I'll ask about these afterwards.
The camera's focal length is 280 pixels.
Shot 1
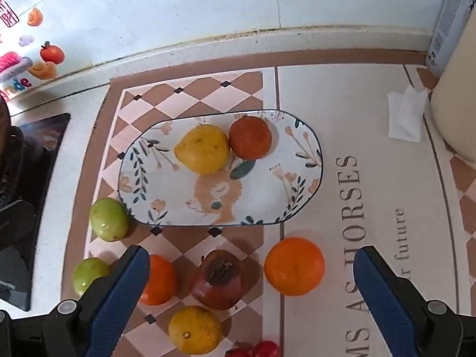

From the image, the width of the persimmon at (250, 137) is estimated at 5.4 centimeters.
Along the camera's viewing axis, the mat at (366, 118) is 38.5 centimeters out.
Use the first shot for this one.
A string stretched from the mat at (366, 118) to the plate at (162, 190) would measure 31.4 centimeters.
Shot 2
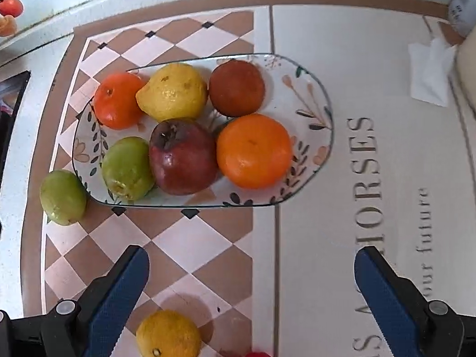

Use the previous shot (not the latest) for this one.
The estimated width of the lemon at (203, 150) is 6.2 centimeters.
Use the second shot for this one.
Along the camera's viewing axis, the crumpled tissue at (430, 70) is 26.3 centimeters out.
